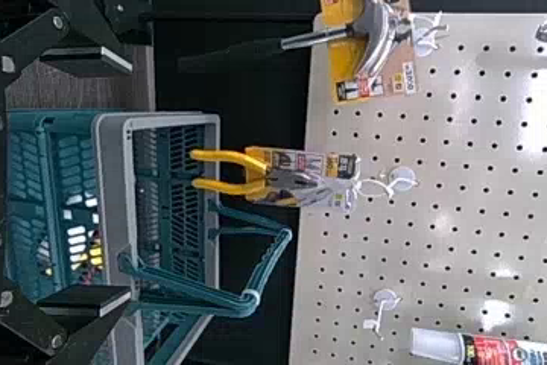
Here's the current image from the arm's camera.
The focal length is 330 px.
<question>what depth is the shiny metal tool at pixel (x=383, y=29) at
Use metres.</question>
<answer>0.331</answer>
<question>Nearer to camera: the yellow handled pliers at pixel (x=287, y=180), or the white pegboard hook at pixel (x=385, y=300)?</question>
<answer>yellow handled pliers</answer>
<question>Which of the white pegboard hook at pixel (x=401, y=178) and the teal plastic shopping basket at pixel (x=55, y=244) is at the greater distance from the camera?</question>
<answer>white pegboard hook</answer>
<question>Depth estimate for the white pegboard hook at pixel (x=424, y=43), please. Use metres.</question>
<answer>0.404</answer>
